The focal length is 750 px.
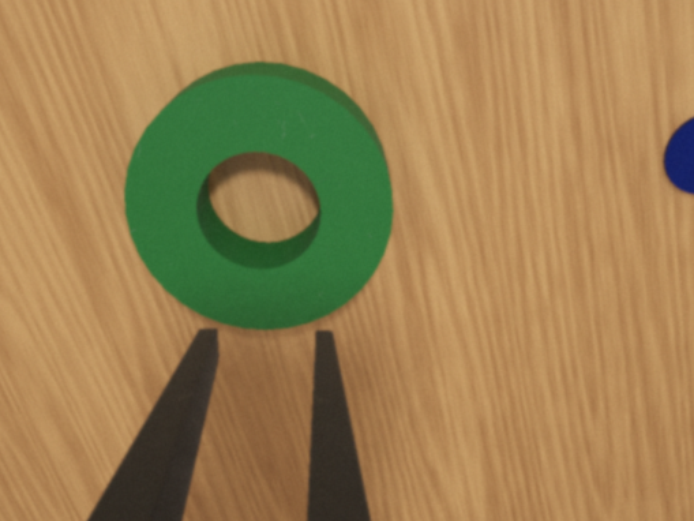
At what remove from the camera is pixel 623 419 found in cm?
24.0

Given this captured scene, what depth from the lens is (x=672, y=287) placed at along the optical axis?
0.22 metres

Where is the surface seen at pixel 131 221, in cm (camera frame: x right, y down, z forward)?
(-5.6, -1.0, 19.2)

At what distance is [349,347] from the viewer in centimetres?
22.9

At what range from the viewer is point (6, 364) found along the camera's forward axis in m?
0.23

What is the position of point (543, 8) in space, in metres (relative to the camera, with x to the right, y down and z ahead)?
(0.049, -0.063, 0.190)

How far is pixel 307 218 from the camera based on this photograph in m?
0.21

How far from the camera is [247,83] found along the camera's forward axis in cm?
17.8

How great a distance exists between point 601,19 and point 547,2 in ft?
0.05

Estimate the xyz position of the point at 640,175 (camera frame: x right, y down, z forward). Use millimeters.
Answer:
(80, -23, 207)

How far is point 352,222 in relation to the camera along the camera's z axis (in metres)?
0.19

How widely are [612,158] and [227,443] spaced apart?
148mm

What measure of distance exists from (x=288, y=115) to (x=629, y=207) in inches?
3.93

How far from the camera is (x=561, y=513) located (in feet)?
0.84

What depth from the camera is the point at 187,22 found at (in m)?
0.19
